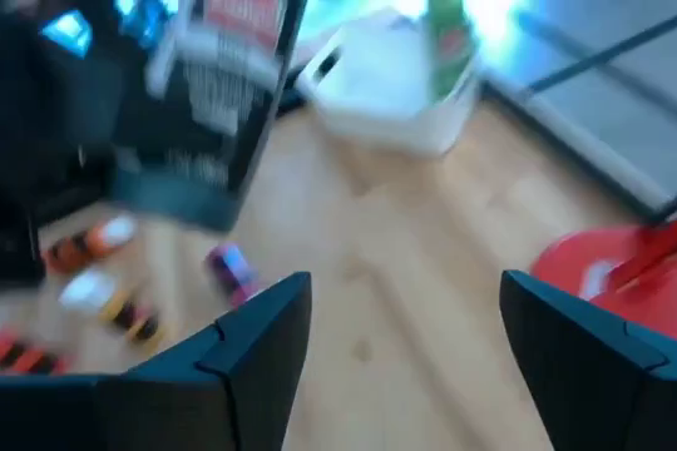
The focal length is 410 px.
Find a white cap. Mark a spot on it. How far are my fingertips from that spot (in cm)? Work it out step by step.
Where the fingertips would meet: pixel (416, 291), depth: about 10.9 cm
White cap: pixel (90, 290), depth: about 33.3 cm
Forward = object depth - fingertip depth = 33.3 - 10.9 = 22.4 cm
Right of the fingertips: about -24.6 cm
Down from the fingertips: about 3.8 cm
Total distance = sqrt(forward^2 + right^2 + down^2) = sqrt(22.4^2 + (-24.6)^2 + 3.8^2) = 33.5 cm
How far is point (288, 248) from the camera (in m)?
0.440
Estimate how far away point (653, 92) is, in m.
1.603
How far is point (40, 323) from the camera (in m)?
0.446
